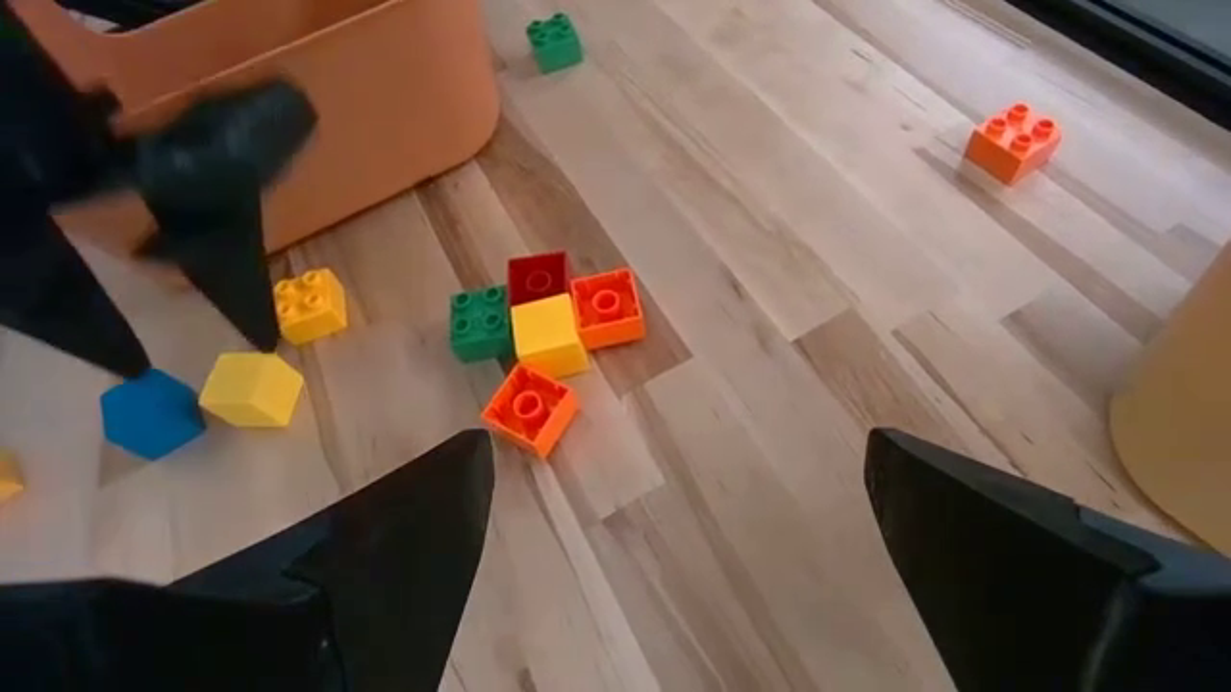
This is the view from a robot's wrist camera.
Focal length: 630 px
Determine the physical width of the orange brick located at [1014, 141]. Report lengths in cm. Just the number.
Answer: 3.8
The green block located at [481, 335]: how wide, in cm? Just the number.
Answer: 3.1
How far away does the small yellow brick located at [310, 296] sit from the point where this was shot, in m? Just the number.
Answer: 0.338
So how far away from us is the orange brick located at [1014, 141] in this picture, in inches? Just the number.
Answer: 12.9
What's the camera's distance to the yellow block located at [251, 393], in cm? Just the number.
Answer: 30.2
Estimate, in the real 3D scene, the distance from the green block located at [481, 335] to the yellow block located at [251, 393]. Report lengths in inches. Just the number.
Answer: 4.5
